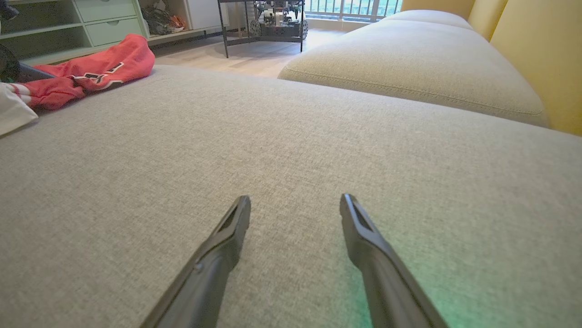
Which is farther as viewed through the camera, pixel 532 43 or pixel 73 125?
pixel 532 43

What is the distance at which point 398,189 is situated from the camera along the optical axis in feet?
0.43

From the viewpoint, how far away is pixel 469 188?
0.13 meters

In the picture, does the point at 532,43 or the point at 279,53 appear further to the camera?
the point at 279,53

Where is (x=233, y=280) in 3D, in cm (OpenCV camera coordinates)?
(-2.4, 4.0, 9.2)

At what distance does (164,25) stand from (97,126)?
2.55 m

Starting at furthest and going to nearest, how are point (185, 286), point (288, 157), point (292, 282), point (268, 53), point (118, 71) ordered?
1. point (268, 53)
2. point (118, 71)
3. point (288, 157)
4. point (292, 282)
5. point (185, 286)

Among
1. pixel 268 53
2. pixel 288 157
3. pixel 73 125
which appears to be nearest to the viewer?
pixel 288 157

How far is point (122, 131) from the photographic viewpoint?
0.611ft

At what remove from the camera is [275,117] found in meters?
0.21

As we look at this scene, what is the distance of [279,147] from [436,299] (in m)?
0.12

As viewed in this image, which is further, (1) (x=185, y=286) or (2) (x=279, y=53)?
(2) (x=279, y=53)

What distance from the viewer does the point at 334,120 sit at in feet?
0.67

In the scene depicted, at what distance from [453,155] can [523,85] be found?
478 millimetres

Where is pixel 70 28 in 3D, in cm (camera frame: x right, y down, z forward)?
(-160.2, -112.0, 152.1)

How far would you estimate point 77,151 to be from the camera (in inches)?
6.50

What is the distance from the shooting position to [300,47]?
221.0 cm

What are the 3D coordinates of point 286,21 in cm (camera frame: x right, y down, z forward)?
(-6.5, -193.1, 265.7)

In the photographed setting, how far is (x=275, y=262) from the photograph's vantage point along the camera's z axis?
9.7 centimetres

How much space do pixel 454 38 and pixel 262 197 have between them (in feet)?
3.27

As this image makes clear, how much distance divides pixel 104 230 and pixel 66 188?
0.182 feet

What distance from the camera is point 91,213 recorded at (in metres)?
0.12

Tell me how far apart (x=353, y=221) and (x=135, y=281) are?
0.307ft
